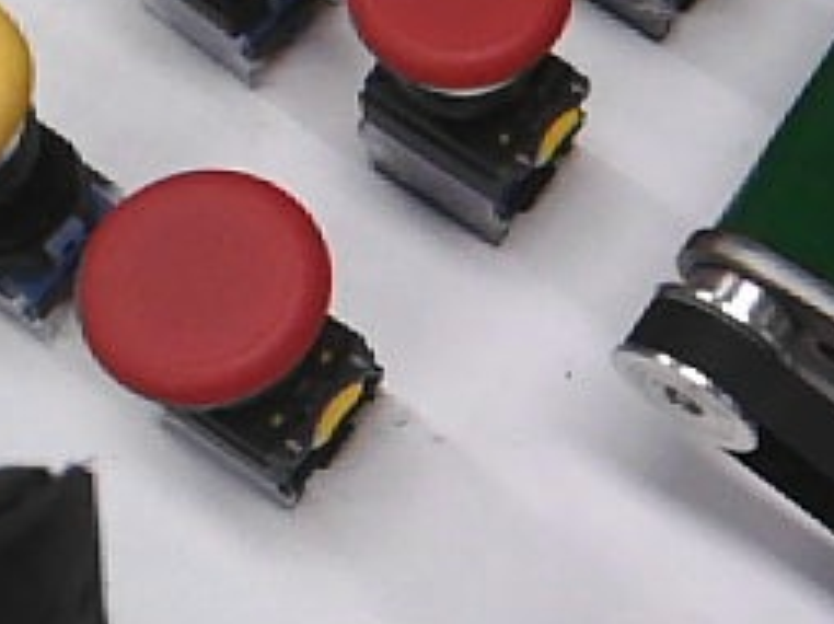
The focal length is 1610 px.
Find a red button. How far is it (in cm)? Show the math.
Pixel: (201, 290)
Edge pixels: (80, 289), (329, 289)
Size in pixels = 329 - 80 = 249 px
Actual size ≈ 3.7 cm
Depth = focal length · actual size / size in pixels = 1610 · 3.7 / 249 = 23.9 cm
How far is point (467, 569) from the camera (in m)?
0.306
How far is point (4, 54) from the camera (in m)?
0.261
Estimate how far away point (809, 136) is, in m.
0.270
